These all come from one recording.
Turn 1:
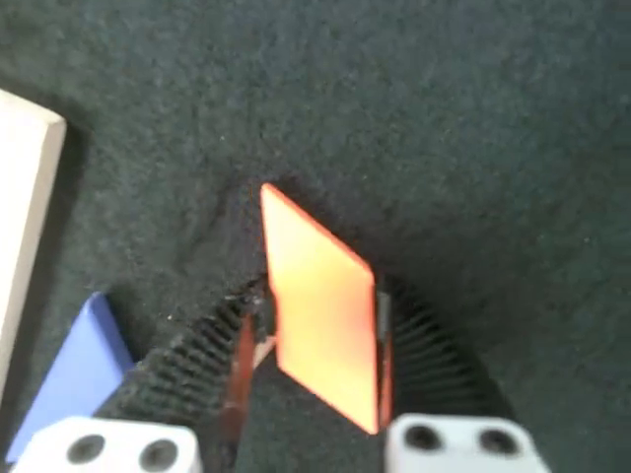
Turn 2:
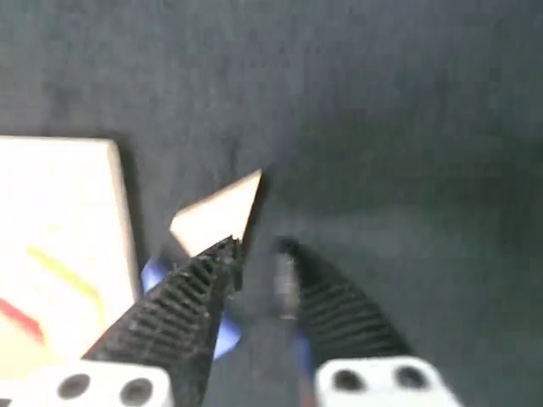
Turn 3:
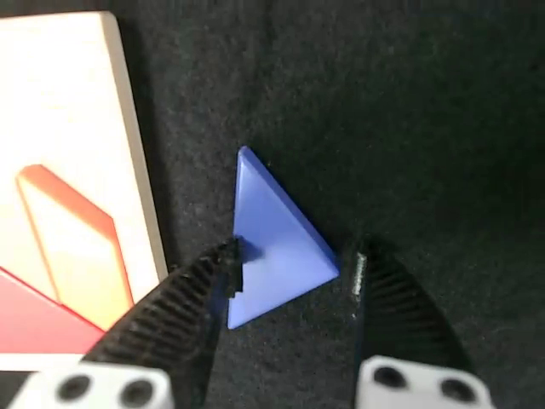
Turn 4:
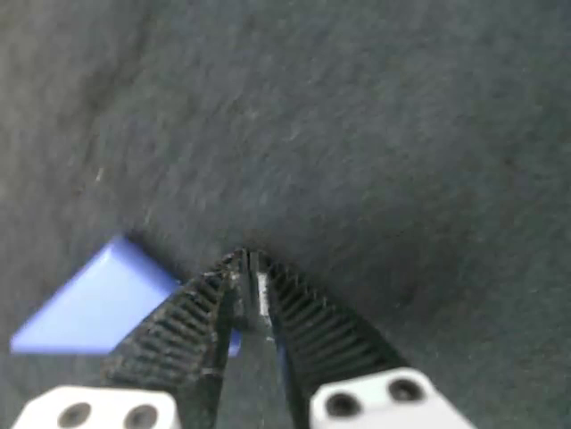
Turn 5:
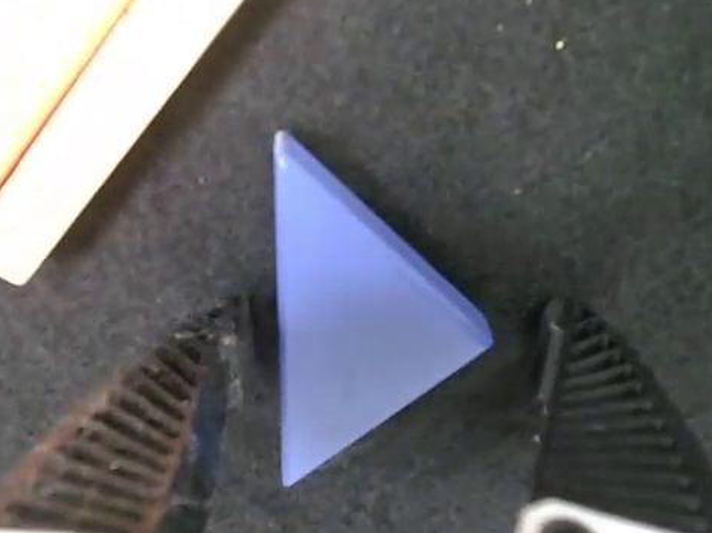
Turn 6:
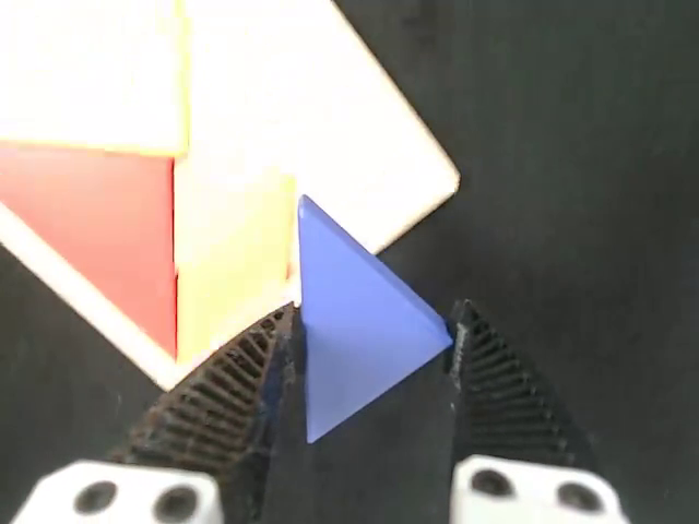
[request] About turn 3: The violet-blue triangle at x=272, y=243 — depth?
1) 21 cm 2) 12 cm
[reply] 2) 12 cm
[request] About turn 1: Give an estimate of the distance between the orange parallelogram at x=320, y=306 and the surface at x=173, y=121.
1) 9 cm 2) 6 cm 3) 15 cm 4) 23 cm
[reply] 2) 6 cm
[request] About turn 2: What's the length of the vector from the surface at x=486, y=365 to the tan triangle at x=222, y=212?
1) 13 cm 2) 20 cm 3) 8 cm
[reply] 1) 13 cm
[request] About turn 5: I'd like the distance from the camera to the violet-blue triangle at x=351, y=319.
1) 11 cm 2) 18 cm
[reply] 1) 11 cm
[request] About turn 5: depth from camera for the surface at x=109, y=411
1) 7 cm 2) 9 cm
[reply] 2) 9 cm
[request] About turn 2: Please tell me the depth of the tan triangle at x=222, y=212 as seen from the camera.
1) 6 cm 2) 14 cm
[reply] 2) 14 cm
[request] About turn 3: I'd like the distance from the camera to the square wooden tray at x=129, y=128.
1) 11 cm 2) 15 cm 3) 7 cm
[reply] 1) 11 cm
